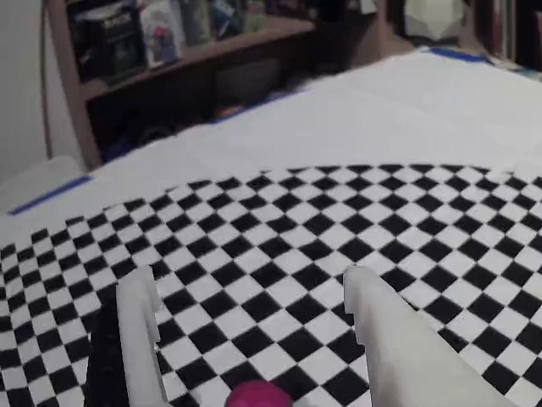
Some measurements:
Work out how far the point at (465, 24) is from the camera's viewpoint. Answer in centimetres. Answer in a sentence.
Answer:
The z-distance from the camera to the point at (465, 24) is 134.6 centimetres.
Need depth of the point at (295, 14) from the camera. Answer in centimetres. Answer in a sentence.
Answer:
The point at (295, 14) appears at a camera distance of 110.6 centimetres.
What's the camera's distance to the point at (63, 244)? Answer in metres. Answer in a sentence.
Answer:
The camera is separated from the point at (63, 244) by 0.361 metres.
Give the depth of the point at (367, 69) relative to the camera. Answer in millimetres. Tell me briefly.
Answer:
The point at (367, 69) sits 651 millimetres from the camera.
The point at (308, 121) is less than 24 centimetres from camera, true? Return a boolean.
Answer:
False
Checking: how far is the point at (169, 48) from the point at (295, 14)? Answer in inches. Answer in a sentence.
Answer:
The distance from the point at (169, 48) to the point at (295, 14) is 14.5 inches.
